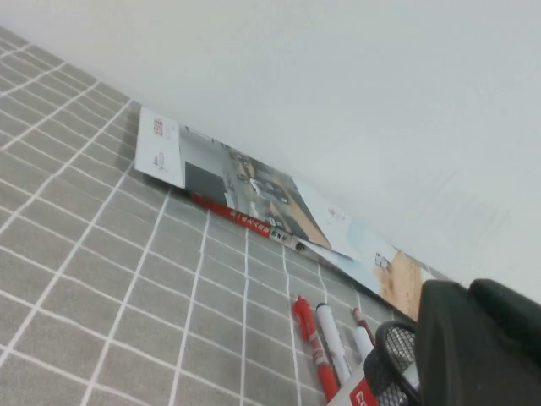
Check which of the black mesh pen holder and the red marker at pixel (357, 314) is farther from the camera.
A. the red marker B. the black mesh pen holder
A
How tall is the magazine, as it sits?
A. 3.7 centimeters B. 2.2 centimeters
B
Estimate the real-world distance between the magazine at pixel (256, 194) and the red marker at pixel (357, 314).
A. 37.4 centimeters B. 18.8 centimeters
B
